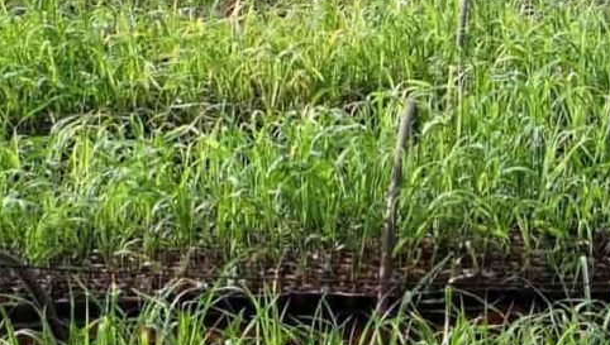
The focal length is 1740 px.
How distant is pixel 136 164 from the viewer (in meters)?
3.61

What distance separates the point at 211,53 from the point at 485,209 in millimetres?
1406

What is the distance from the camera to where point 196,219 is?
3.54 meters

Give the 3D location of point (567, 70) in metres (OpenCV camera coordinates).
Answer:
(0.67, -0.26, 4.51)

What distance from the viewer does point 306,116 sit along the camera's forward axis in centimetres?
398

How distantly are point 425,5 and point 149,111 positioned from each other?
965 millimetres

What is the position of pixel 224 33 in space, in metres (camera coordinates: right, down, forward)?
(-0.22, -0.38, 4.79)

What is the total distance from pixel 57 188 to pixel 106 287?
0.34m

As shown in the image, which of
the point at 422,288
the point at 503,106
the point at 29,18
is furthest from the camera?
the point at 29,18

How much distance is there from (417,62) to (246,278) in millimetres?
1603

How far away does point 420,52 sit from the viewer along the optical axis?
4.77 m

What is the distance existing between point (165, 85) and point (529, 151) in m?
1.15

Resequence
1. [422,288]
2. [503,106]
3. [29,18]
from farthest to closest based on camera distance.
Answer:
1. [29,18]
2. [503,106]
3. [422,288]

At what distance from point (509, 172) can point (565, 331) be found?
3.18 feet

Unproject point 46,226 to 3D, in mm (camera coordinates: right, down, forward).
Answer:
(-517, 108, 3454)

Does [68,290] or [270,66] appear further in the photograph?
[270,66]

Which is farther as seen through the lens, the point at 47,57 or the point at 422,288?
the point at 47,57

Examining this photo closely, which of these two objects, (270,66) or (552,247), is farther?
(270,66)

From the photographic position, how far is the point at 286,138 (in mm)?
3888

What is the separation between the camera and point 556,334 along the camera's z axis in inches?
117

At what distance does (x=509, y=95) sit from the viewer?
4.06 metres

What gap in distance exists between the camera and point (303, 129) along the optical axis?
3771mm

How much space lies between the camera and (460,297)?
340 cm
